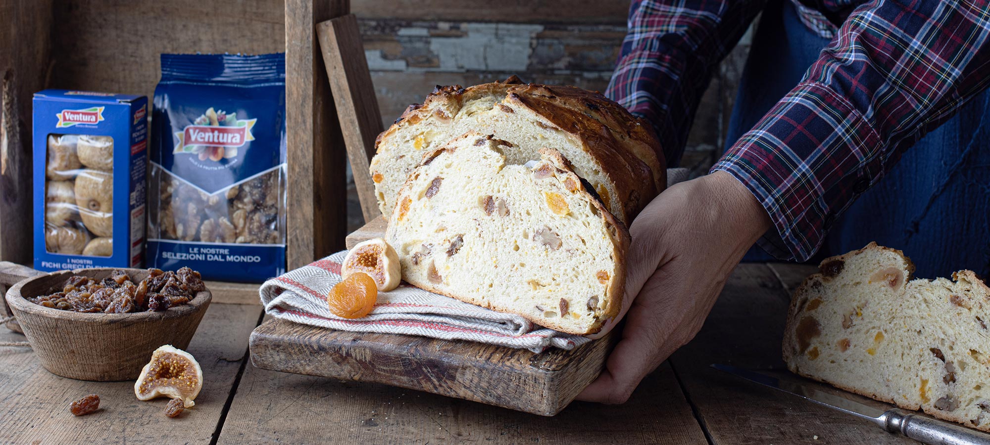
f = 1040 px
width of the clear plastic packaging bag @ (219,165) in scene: 5.5 inches
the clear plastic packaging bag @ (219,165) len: 9.2 inches
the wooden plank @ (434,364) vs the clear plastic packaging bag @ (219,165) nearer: the wooden plank
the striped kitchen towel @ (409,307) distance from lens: 32.4 inches
